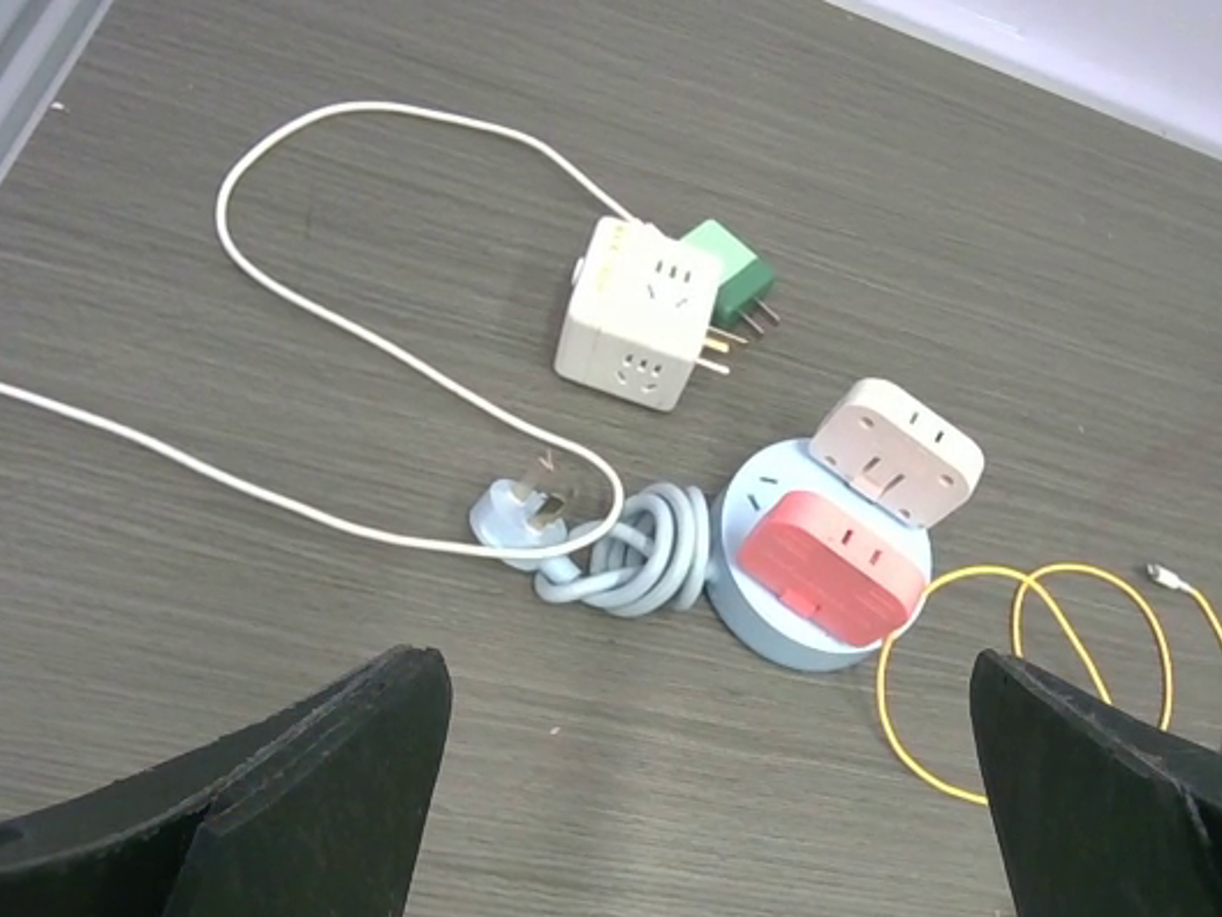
If this photo were mirrored horizontally, would the white adapter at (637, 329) appear to the left or right of the pink power strip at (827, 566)?
right
If the pink power strip were dragged vertically to the bottom of the photo, would the bottom-left quarter contain it?
no
Working up from the photo's lower edge, would the white adapter be met sooner than the pink power strip?
no
